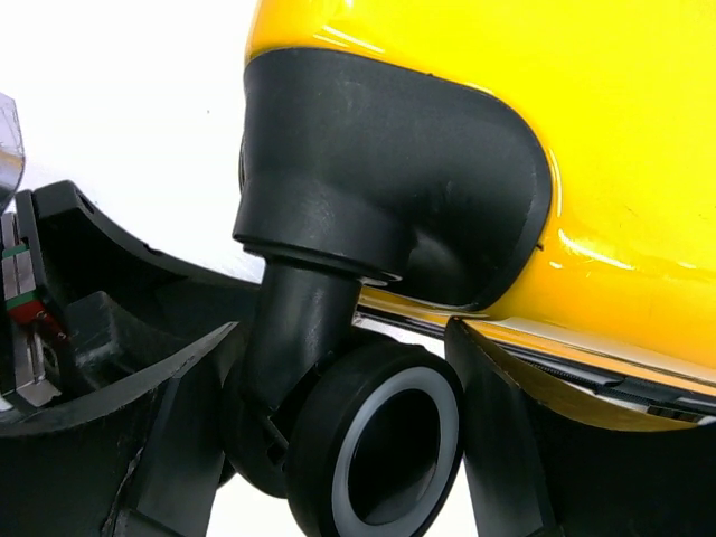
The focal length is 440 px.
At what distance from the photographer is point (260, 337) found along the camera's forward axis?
10.9cm

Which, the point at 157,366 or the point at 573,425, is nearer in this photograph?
the point at 573,425

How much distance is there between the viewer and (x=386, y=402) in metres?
0.104

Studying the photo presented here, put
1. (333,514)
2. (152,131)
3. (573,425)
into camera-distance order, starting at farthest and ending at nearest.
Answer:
(152,131), (333,514), (573,425)

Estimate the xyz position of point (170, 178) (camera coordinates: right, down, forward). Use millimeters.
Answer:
(-138, -68, 320)

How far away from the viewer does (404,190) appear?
0.106 meters

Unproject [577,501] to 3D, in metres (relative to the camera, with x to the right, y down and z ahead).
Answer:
(0.031, 0.033, 0.062)

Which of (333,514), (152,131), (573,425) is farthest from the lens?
(152,131)

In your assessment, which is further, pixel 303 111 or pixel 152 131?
pixel 152 131

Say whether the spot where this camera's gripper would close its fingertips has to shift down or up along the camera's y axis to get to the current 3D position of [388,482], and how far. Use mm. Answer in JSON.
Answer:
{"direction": "down", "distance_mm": 33}

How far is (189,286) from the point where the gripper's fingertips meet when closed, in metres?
0.079

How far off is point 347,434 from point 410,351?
0.025 m

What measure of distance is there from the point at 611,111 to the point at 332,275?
0.256ft

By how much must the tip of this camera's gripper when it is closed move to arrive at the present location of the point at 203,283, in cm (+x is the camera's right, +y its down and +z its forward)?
(-6.3, -1.4, 4.1)

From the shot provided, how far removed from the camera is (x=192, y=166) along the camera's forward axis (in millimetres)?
321

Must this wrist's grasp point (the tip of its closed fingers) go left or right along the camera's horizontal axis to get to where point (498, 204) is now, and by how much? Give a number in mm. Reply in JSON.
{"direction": "right", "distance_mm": 39}

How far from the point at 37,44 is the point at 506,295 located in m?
0.374

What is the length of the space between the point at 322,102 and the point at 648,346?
0.111 m

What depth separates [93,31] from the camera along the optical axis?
1.042ft

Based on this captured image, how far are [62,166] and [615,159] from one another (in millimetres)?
349

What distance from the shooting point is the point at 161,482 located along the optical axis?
0.294ft

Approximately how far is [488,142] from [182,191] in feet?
0.881

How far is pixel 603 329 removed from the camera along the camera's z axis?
12.3 centimetres

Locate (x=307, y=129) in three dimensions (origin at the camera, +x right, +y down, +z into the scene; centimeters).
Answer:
(-1.2, -3.2, 10.0)

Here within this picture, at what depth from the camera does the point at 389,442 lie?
107 mm

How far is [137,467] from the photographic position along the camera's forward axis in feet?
0.264

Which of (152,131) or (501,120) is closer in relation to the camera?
(501,120)
